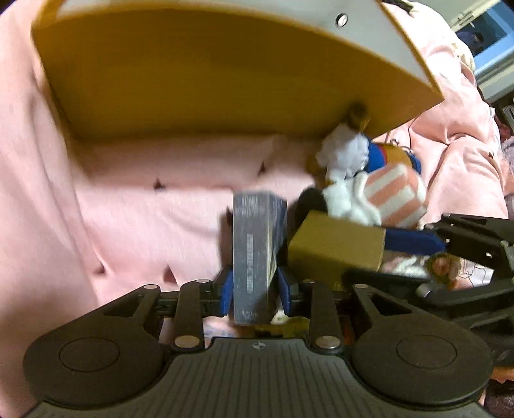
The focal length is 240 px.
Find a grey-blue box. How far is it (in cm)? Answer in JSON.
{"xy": [255, 257], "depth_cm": 14.6}
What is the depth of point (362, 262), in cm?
14.0
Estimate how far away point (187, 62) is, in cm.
10.8
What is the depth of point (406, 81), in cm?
14.2
